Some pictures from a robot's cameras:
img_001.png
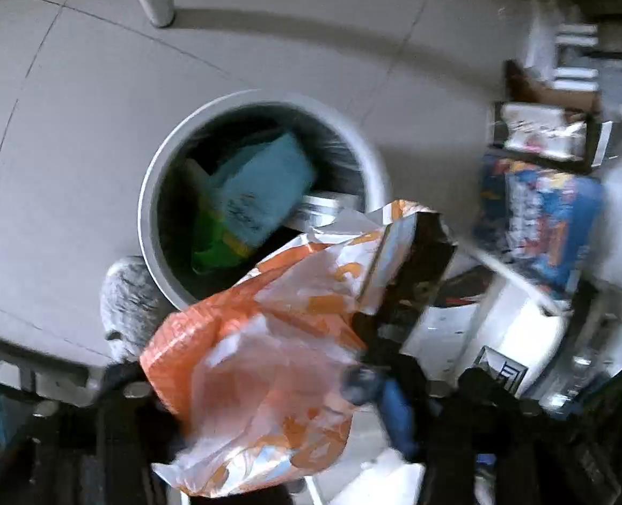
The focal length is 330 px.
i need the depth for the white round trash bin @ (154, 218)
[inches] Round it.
I'd say 12 inches.
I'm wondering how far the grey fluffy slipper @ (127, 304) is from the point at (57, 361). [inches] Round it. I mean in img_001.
~11 inches
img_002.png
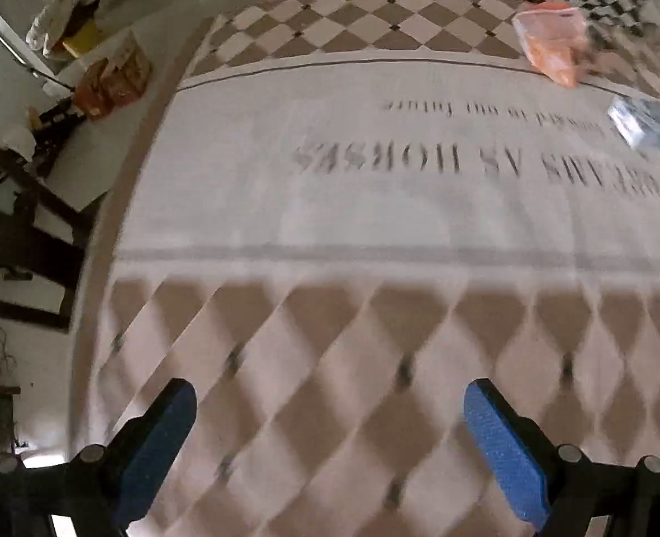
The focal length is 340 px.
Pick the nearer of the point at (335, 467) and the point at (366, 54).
That would be the point at (335, 467).
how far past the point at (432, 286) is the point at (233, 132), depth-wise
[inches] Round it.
Depth difference is 3 inches.
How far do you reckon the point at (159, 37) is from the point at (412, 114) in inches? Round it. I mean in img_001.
roughly 21 inches
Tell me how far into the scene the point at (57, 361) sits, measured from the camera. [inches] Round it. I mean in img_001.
21 inches from the camera.
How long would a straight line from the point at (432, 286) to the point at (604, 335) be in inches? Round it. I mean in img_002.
Roughly 5 inches in a straight line.
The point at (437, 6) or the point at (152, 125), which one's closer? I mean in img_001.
Looks like the point at (152, 125).
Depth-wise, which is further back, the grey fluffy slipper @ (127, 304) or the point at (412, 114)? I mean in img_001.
The point at (412, 114) is deeper.
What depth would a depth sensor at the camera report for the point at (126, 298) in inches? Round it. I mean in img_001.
20 inches.
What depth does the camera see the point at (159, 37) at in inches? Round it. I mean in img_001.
Close to 16 inches.
